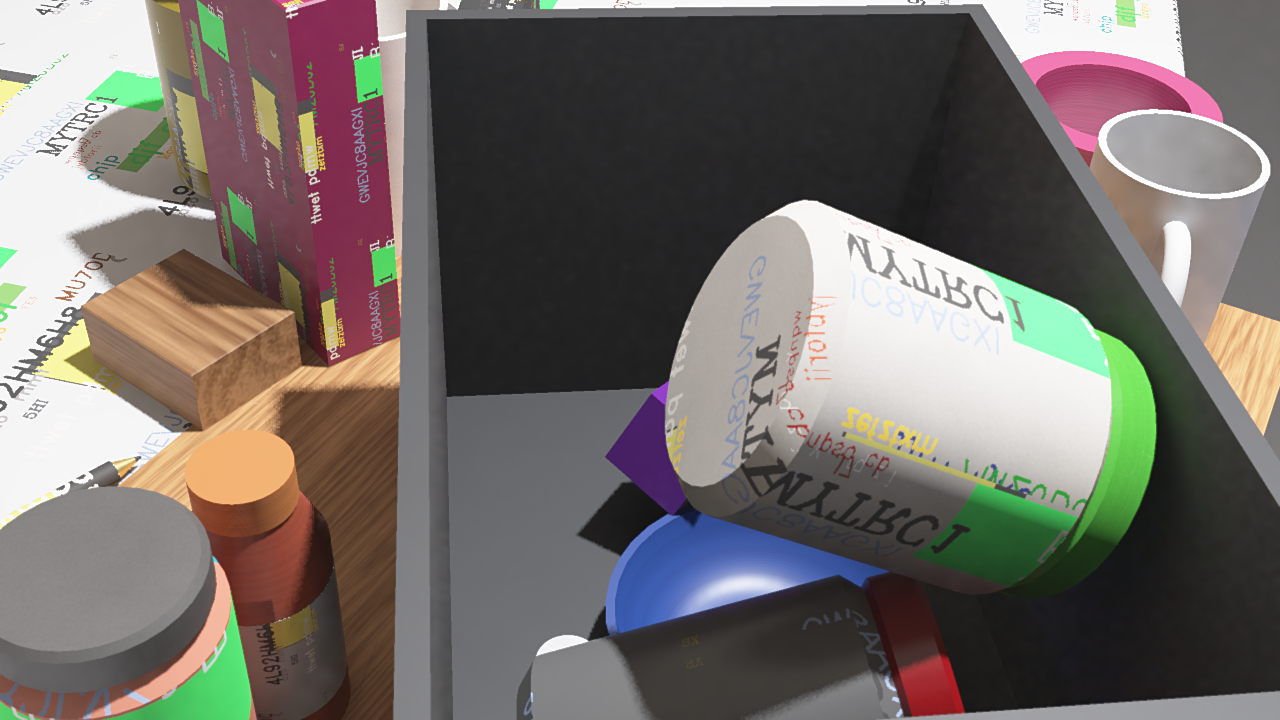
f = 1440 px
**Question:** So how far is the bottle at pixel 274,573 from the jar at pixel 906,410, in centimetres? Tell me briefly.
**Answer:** roughly 18.9 centimetres

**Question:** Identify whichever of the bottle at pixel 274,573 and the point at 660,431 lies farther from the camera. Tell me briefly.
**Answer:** The point at 660,431, by depth.

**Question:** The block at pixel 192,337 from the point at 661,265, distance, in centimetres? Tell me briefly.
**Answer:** Somewhere around 18.6 centimetres.

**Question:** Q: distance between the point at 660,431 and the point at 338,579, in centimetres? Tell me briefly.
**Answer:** That's roughly 12.7 centimetres.

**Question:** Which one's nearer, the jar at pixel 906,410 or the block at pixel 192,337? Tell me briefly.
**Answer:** The closer one is the jar.

